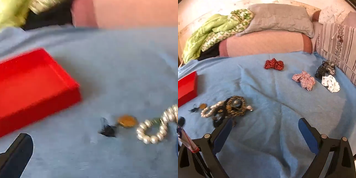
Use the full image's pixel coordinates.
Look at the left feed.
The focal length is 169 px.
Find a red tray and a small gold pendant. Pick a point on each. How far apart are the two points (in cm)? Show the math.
Red tray: pixel (15, 94), depth ≈ 32.0 cm
Small gold pendant: pixel (127, 121), depth ≈ 23.8 cm
Offset across the image ≈ 22.2 cm
Depth offset = 32.0 − 23.8 = 8.2 cm
Total distance = √(offset across the image² + depth offset²) = √(22.2² + 8.2²) = 23.7 cm
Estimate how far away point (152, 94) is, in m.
0.288
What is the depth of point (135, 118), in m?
0.244
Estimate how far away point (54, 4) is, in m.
0.657
